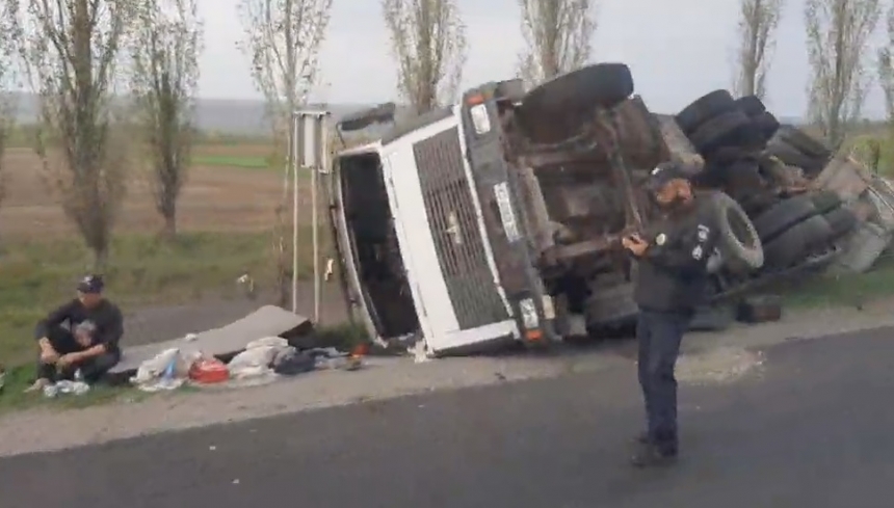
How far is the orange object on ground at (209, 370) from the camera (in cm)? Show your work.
Edges: (188, 372), (228, 370)
Physical size ≈ 31.1 cm
Size in the image = sqrt((228 - 188)^2 + (372 - 370)^2) = 40 px
Focal length ≈ 1180 px
Distance from the camera = focal length * physical size / size in the image = 1180 * 31.1 / 40 = 917.5 cm
